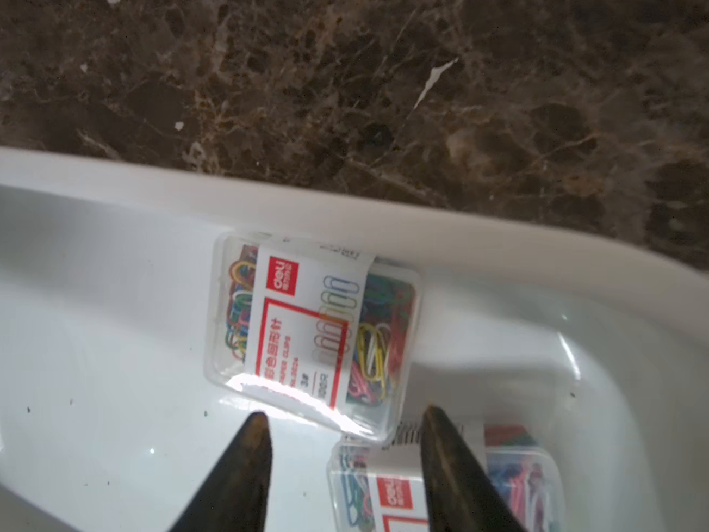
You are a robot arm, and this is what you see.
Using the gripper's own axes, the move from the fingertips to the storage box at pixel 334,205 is 0.1 inches to the left, 2.5 inches up and 0.4 inches back.
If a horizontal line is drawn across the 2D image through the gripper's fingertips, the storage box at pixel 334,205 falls above it.
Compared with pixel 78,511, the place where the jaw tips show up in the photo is higher.
